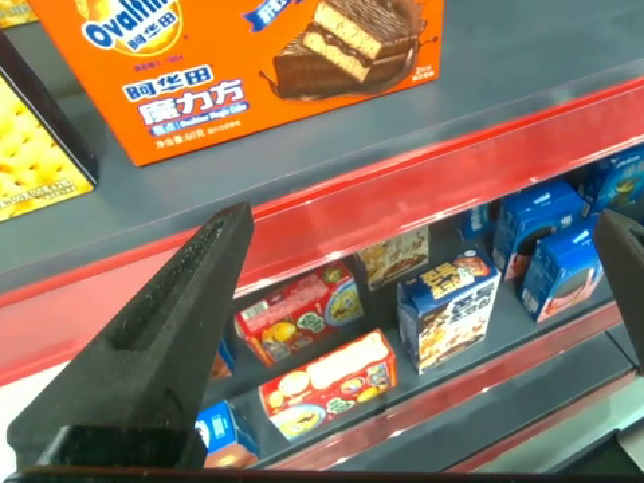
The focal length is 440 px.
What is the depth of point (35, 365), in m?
0.19
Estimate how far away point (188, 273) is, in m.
0.10
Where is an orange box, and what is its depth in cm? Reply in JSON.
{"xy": [227, 67], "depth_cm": 19.3}
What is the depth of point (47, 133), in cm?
17.8
